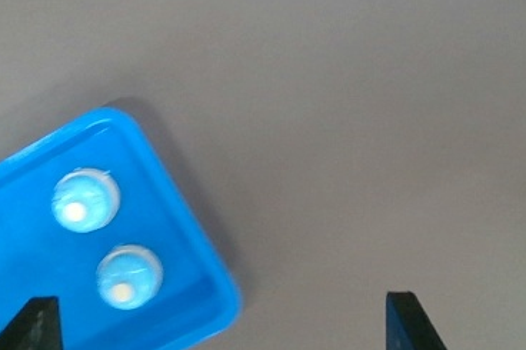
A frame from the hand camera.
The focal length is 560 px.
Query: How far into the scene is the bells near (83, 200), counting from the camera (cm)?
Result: approx. 54.1 cm
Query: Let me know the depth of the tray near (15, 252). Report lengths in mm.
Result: approx. 592 mm
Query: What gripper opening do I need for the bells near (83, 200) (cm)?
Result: approx. 6.3 cm
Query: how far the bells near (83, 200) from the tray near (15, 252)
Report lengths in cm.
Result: approx. 12.3 cm
